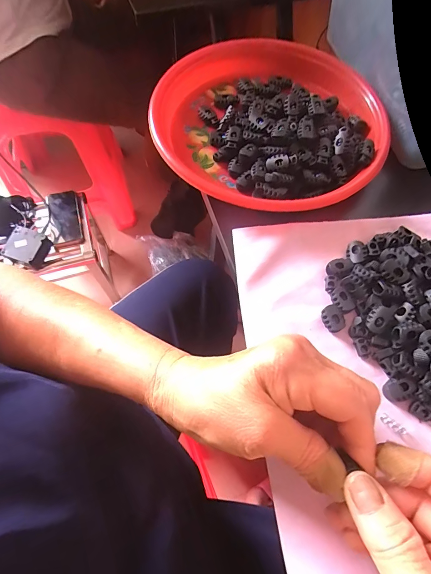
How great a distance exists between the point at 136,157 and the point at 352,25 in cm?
110.1

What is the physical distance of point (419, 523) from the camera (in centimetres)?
17.1

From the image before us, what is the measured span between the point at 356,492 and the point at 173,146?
31.9 cm

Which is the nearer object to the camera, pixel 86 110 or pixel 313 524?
pixel 313 524

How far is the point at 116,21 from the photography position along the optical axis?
0.69 metres

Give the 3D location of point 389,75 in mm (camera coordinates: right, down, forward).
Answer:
(177, -215, 328)

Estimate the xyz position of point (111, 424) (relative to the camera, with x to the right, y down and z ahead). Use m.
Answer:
(-0.083, 0.110, 0.257)

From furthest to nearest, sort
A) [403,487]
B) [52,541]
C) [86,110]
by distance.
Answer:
[86,110]
[403,487]
[52,541]

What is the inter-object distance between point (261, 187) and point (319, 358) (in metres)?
0.18

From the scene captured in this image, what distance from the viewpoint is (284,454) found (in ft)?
0.56

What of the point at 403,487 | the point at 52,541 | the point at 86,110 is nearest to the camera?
the point at 52,541

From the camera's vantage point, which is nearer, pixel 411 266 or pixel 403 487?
pixel 403 487

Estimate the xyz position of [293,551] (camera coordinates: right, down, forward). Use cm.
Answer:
(5.2, 17.5, 21.4)

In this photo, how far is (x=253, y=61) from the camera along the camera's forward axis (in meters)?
0.38

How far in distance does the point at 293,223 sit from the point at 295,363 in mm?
163

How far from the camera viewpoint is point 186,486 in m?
0.30

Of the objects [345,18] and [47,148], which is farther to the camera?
[47,148]

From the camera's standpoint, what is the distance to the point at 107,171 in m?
0.99

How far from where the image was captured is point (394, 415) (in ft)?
0.78

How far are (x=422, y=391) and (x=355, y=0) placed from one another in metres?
0.40

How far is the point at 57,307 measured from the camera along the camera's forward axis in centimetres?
25.6

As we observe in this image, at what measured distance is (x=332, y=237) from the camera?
0.980 ft

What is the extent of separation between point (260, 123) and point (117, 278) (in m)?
0.85
